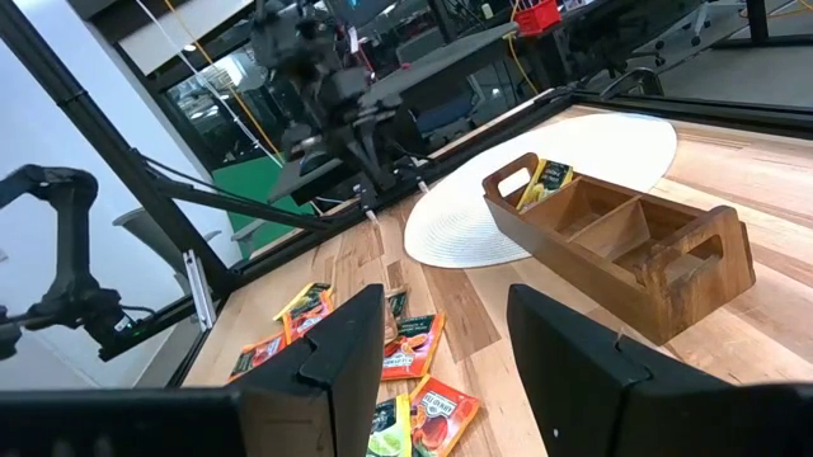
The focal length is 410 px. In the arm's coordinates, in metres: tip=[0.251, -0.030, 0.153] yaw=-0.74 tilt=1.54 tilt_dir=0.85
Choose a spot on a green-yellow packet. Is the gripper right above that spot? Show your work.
Green-yellow packet: at (548, 180)
Where the gripper would land: below the picture
Offset right in the picture ≈ 0.085 m
Offset up in the picture ≈ 0.322 m
Picture right, in the arm's axes = (cos(yaw), sin(yaw)) = (cos(-0.74), sin(-0.74)) = (0.738, -0.674)
Picture up, in the arm's axes = (-sin(yaw), cos(yaw)) = (0.674, 0.738)
Move = offset right · picture right + offset up · picture up = 0.085 · (0.738, -0.674) + 0.322 · (0.674, 0.738) = (0.280, 0.180) m
New position = tip + move = (0.251, -0.030) + (0.280, 0.180) = (0.531, 0.150) m
Distance to move = √(0.280² + 0.180²) = 0.333 m
Lined up (within 0.02 m)? 0.333 ≥ 0.02, so no
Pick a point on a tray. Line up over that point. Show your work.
Tray: at (620, 241)
Where the gripper would land: below the picture
Offset right in the picture ≈ 0.099 m
Offset up in the picture ≈ 0.204 m
Picture right, in the arm's axes = (cos(yaw), sin(yaw)) = (cos(-0.74), sin(-0.74)) = (0.738, -0.674)
Picture up, in the arm's axes = (-sin(yaw), cos(yaw)) = (0.674, 0.738)
Move = offset right · picture right + offset up · picture up = 0.099 · (0.738, -0.674) + 0.204 · (0.674, 0.738) = (0.211, 0.084) m
New position = tip + move = (0.251, -0.030) + (0.211, 0.084) = (0.462, 0.054) m
Distance to move = √(0.211² + 0.084²) = 0.227 m
Lined up before moving (within 0.02 m)? 0.227 ≥ 0.02, so no
